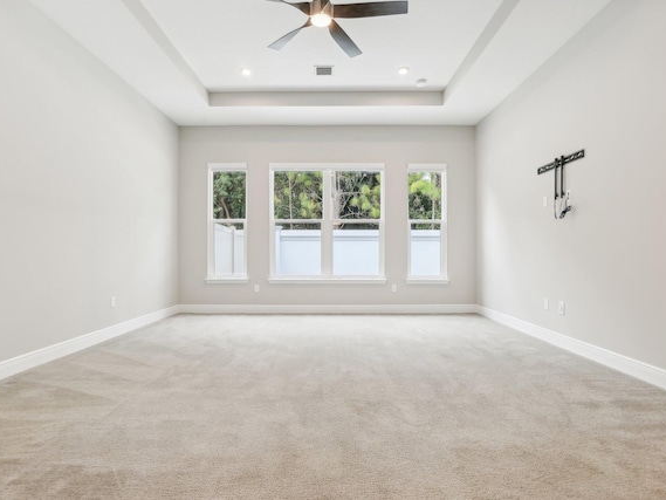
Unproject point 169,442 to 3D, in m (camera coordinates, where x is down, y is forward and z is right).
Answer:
(0.92, 1.87, -0.79)

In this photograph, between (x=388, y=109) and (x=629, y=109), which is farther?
(x=388, y=109)

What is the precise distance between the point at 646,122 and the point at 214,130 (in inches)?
210

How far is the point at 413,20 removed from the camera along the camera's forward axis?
374 cm

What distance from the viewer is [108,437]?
1.91m

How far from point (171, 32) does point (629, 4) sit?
3.96 m

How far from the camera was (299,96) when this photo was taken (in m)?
5.30

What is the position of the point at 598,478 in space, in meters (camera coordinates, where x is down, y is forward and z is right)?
(0.91, 1.60, 1.06)

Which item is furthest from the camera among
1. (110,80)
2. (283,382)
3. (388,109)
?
(388,109)

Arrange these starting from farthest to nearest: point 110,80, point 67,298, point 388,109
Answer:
point 388,109, point 110,80, point 67,298

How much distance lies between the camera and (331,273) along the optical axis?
20.6 ft

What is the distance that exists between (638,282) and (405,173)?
146 inches

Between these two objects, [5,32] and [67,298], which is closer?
[5,32]

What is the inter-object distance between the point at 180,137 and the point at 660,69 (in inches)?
227

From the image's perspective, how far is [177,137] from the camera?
6088 millimetres

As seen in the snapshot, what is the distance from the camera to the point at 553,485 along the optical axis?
155cm

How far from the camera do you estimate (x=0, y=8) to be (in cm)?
285

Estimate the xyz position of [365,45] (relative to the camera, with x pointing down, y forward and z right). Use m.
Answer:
(-2.18, 4.19, 0.34)

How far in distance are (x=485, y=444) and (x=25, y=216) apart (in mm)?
3583

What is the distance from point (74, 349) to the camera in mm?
3651

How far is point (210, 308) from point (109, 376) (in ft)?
10.3

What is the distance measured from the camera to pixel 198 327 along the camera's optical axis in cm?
491

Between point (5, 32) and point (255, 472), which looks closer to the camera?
point (255, 472)
